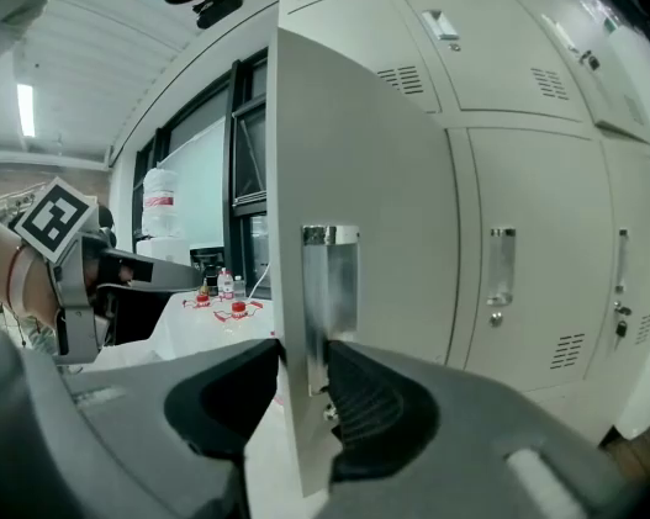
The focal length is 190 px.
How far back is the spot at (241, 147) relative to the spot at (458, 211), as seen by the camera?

3.5 ft

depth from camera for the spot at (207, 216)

5.0 ft

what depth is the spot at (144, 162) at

6.8 ft

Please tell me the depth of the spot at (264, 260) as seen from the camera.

5.2 ft

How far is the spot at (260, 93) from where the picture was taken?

4.3 ft

